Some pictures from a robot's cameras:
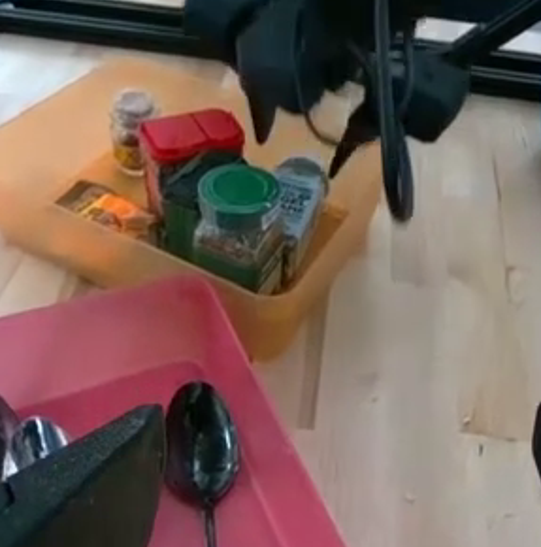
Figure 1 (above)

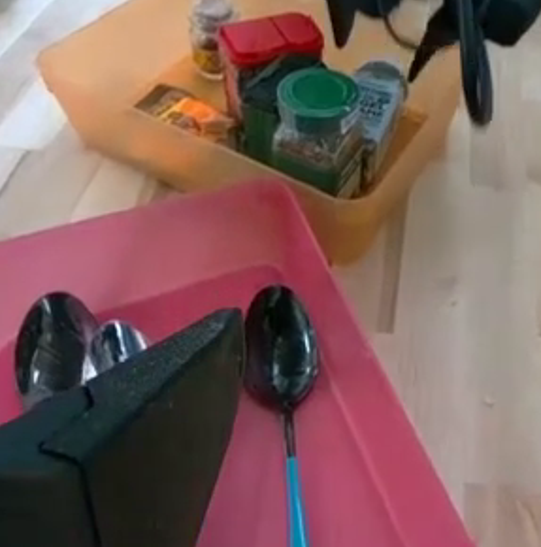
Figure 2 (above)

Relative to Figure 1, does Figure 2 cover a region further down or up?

down

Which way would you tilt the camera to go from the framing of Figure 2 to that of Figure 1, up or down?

up

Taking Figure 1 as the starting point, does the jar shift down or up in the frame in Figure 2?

up

